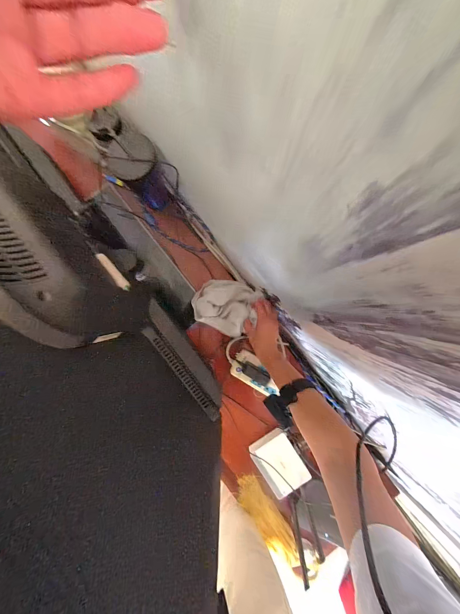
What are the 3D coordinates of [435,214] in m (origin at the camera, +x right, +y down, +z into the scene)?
(0.096, -0.043, 0.111)

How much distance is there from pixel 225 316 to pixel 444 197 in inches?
20.61

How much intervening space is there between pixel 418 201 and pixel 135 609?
40.2 cm

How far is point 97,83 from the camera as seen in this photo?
0.119 m

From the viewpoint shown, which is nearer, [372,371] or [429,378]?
[429,378]

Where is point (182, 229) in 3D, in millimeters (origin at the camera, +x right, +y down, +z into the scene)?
(-131, -216, 661)

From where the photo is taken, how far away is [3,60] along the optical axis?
0.096m

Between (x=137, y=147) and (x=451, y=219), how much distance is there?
22.31 inches

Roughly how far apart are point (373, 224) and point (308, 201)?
0.190ft

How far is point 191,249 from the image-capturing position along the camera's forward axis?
0.680m

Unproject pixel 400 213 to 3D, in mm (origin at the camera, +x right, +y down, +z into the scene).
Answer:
(90, -50, 126)

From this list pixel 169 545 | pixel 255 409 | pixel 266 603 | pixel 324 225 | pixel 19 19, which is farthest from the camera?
pixel 255 409

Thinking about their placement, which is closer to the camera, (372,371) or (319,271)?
(319,271)

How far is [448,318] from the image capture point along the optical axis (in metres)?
0.145

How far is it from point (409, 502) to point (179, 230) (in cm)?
101.9

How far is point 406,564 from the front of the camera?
8.43 inches

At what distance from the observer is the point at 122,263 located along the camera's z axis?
562mm

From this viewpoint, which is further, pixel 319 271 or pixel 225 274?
pixel 225 274

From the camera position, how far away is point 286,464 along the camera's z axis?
0.642m

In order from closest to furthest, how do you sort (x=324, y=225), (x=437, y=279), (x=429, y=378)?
(x=437, y=279) < (x=324, y=225) < (x=429, y=378)

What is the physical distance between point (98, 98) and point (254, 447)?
73.0cm

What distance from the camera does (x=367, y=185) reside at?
133 millimetres

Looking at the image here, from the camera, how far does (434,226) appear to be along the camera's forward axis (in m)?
0.115
